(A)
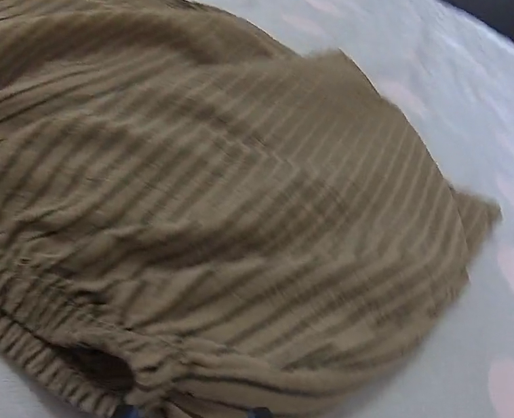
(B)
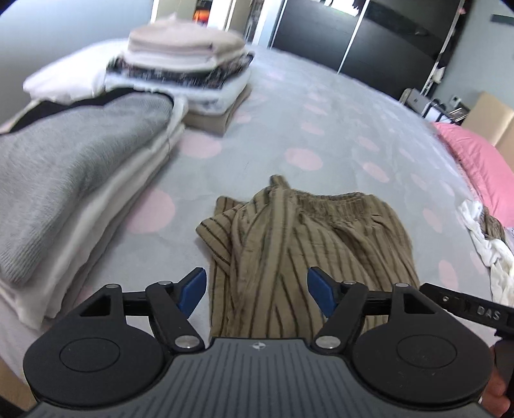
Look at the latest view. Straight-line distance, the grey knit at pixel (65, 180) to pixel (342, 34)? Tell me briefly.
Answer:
The straight-line distance between the grey knit at pixel (65, 180) and pixel (342, 34) is 242.5 cm.
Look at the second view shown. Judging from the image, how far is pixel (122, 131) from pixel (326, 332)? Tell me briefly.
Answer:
The segment joining pixel (122, 131) and pixel (326, 332) has a length of 22.5 cm.
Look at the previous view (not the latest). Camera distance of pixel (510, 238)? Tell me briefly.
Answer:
Measured from the camera, pixel (510, 238) is 44.2 cm away.
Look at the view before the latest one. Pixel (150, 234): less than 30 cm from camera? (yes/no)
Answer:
Yes.
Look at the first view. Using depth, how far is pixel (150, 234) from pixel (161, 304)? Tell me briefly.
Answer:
From pixel (150, 234) to pixel (161, 304) it is 3.2 cm.
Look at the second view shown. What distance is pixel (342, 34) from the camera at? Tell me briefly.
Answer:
Relative to the camera, pixel (342, 34) sits at a depth of 166.7 cm.
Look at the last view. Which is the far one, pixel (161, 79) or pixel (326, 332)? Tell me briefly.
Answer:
Of pixel (161, 79) and pixel (326, 332), the more remote from the camera is pixel (161, 79).
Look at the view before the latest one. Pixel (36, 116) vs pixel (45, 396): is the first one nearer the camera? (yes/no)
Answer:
No.
